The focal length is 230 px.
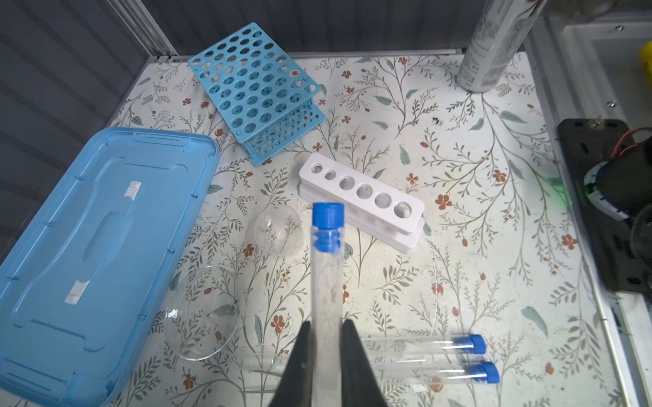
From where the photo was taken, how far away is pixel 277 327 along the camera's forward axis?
9.93 inches

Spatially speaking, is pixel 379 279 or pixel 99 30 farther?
pixel 99 30

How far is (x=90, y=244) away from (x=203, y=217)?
161mm

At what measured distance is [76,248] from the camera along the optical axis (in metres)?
0.319

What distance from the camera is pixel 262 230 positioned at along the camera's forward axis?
300mm

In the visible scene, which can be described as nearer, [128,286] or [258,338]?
[258,338]

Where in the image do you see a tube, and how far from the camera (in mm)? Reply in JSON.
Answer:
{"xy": [326, 278], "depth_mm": 86}

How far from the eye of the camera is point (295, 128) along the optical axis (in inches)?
13.67

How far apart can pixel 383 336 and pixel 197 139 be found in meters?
0.370

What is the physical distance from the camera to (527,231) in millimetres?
256

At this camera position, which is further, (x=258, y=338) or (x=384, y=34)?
(x=384, y=34)

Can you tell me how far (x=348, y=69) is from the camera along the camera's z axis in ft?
1.295

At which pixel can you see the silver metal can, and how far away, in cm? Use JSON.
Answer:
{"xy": [494, 46], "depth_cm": 28.0}

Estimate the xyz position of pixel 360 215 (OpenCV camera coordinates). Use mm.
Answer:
(41, 13, 273)

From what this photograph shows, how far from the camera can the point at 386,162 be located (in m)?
0.315

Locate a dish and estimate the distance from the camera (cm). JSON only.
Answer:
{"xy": [206, 314], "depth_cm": 26.8}

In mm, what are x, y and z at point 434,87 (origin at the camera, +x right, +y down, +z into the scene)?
(167, -168, 354)

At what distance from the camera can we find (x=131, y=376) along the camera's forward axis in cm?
25.3

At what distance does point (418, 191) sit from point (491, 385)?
0.192m

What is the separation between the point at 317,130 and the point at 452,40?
0.321 meters
